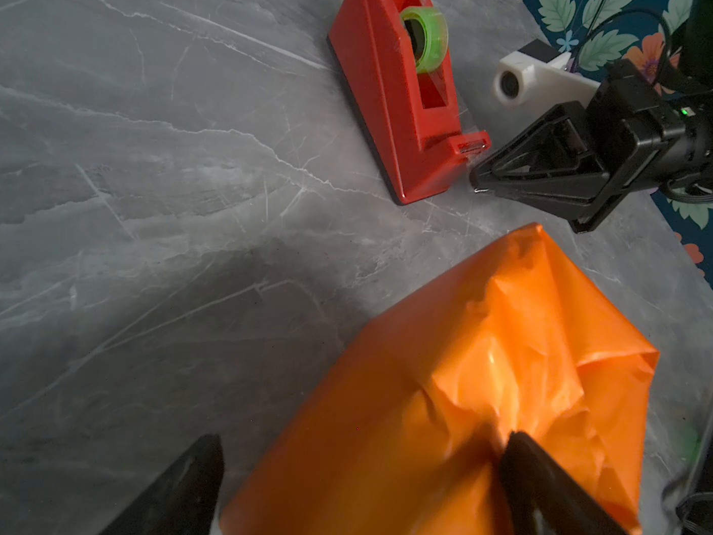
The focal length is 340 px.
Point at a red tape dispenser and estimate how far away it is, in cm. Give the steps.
Position in the image: (390, 37)
Edge pixels: (353, 98), (449, 58)
Size in the image = √((449 − 353)² + (98 − 58)²) = 104 px
True size ≈ 7.7 cm
Depth = focal length × true size / size in the image = 340 × 7.7 / 104 = 25.2 cm
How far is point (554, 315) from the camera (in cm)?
10.6
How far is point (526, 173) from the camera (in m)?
0.228
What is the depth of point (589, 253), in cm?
40.3
